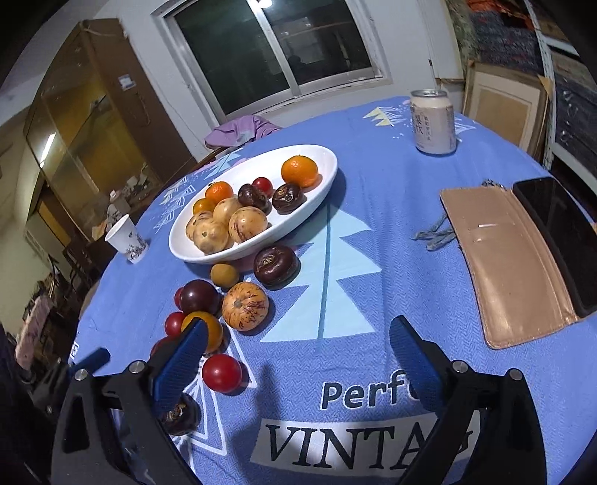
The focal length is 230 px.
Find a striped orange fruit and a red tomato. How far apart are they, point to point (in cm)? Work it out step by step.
Striped orange fruit: at (245, 306), depth ≈ 17.2 cm
Red tomato: at (221, 372), depth ≈ 14.0 cm
Gap across the image ≈ 4.5 cm
Depth gap = 17.2 - 14.0 = 3.2 cm
Total distance = √(gap across the image² + depth gap²) = √(4.5² + 3.2²) = 5.5 cm
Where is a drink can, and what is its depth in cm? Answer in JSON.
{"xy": [433, 121], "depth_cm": 22.5}
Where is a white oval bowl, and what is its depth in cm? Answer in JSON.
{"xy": [328, 179], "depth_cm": 23.1}
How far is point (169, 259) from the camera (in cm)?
32.7
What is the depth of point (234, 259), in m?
0.230
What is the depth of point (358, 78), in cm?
108.6
